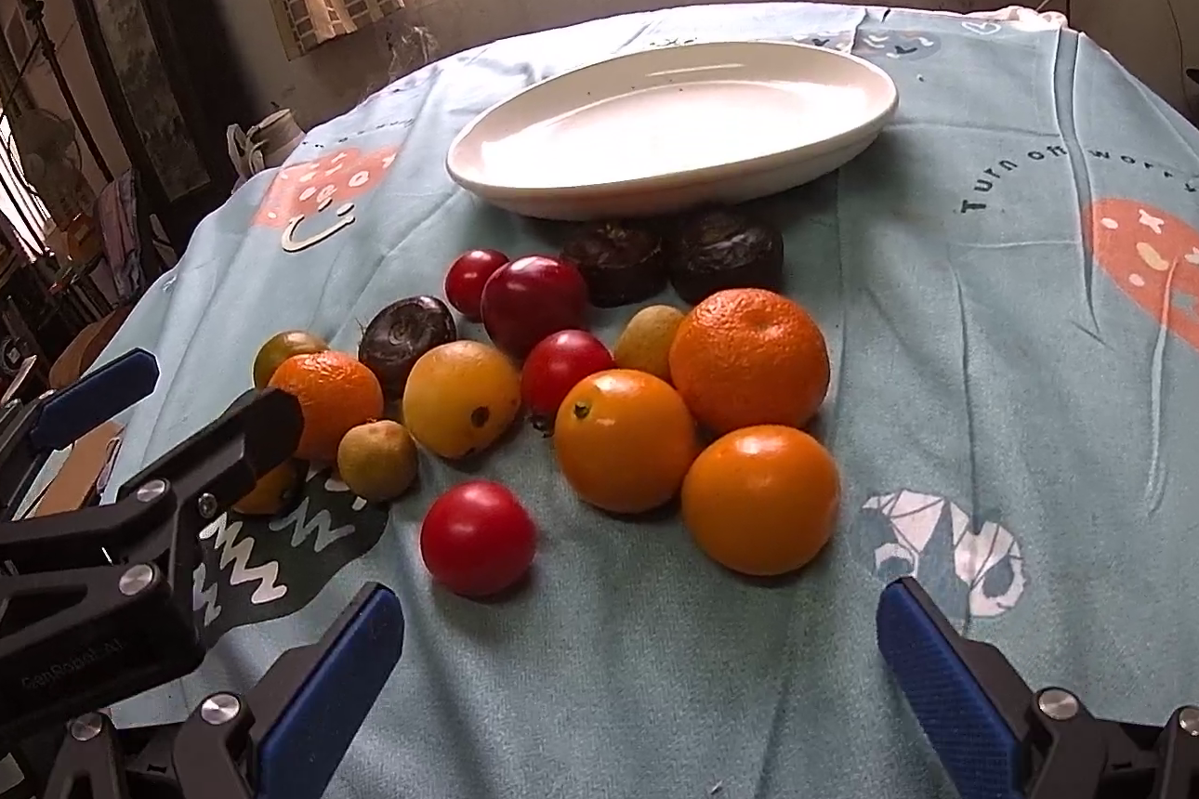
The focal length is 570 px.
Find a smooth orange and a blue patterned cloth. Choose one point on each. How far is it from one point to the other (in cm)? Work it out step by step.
Smooth orange: at (626, 434), depth ≈ 13.7 cm
Blue patterned cloth: at (657, 774), depth ≈ 10.7 cm
Gap across the image ≈ 7.3 cm
Depth gap = 13.7 − 10.7 = 3.0 cm
Straight-line distance = √(gap across the image² + depth gap²) = √(7.3² + 3.0²) = 7.9 cm
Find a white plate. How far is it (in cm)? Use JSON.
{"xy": [667, 128], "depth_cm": 30.9}
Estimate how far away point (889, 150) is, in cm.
25.0
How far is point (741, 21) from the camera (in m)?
0.478
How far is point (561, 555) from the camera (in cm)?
15.0
